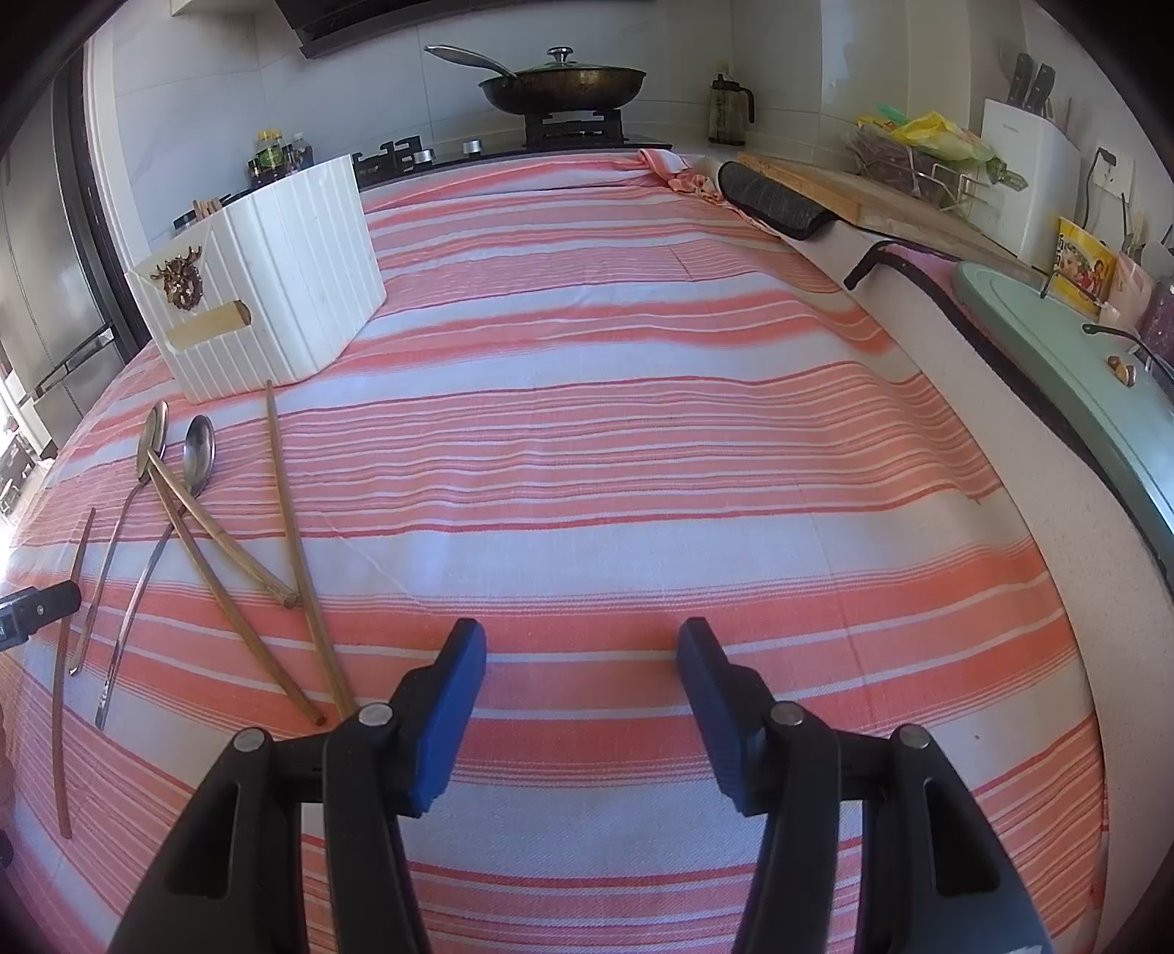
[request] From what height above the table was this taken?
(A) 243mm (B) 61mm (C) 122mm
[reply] C
